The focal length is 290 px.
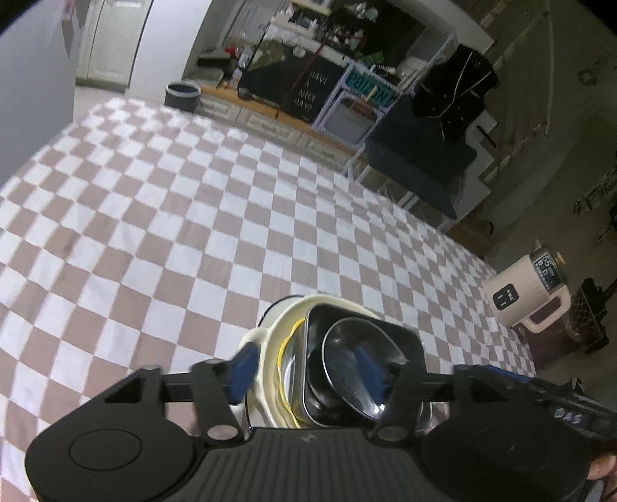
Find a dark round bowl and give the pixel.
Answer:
[347, 347]

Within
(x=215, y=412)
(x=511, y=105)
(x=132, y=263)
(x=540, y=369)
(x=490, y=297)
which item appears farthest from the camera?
(x=540, y=369)

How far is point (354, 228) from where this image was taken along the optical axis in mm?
510

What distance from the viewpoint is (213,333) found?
28.5 centimetres

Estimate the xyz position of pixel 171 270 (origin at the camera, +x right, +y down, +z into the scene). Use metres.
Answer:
(-0.154, -0.013, 0.298)

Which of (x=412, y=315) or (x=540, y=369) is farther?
(x=540, y=369)

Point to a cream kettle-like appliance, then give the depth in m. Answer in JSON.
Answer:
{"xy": [528, 293], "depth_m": 0.555}

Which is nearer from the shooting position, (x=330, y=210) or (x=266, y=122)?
(x=330, y=210)

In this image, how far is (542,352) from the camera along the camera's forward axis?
1.659 m

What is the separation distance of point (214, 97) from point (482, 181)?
2.255m

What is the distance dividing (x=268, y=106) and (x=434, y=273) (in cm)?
185.2

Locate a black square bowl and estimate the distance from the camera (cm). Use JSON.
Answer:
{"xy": [320, 320], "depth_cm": 23.8}

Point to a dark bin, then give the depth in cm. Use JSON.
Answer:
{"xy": [183, 92], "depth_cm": 154.4}

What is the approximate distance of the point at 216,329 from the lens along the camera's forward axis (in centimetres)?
28.9

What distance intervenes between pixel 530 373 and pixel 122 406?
87.1 centimetres

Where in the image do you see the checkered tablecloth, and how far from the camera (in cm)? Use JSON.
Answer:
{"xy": [193, 231], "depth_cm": 34.1}

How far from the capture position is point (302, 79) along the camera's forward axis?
1.635m

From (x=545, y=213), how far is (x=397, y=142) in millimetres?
1816

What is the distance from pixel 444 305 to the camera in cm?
52.4

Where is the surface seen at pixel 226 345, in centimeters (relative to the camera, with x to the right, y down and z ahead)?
(-8.5, 6.5, 28.5)

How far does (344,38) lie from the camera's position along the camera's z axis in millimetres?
1433

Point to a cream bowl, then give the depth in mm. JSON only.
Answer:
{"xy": [270, 347], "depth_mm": 242}

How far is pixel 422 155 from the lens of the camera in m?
1.883
